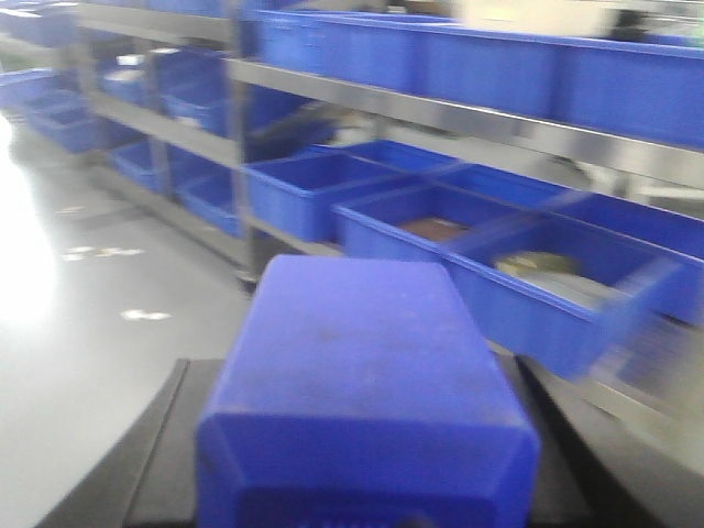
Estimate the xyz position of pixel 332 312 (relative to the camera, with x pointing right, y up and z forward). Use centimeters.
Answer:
(-0.3, -1.2, 10.1)

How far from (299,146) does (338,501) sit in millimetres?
2098

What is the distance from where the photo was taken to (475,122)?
3.459 ft

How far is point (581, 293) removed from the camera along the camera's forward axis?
48.21 inches

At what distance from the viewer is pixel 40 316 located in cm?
220.5

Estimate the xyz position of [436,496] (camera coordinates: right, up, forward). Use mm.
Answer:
(11, -31, 69)

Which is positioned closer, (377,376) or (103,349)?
(377,376)

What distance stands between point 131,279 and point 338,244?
4.085ft

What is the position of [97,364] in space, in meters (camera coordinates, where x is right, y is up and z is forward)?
(-0.889, -0.415, 1.920)

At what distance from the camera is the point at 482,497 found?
0.067 meters

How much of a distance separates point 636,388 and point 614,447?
1.122 meters

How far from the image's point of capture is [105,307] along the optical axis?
88.31 inches

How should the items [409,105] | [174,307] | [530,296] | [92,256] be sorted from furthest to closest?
[92,256] → [174,307] → [409,105] → [530,296]

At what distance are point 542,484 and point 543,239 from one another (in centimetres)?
142.8

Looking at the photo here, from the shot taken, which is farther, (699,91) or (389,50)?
(389,50)

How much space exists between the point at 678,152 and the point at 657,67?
5.63 inches

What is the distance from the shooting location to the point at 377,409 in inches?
2.96

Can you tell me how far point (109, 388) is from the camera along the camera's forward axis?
184.0 centimetres

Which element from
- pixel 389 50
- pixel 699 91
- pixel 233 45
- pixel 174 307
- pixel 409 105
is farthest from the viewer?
pixel 174 307

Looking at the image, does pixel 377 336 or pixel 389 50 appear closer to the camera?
pixel 377 336

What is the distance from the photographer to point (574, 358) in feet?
3.343

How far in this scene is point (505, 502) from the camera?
0.069 metres

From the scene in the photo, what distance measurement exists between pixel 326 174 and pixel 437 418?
1.976 meters
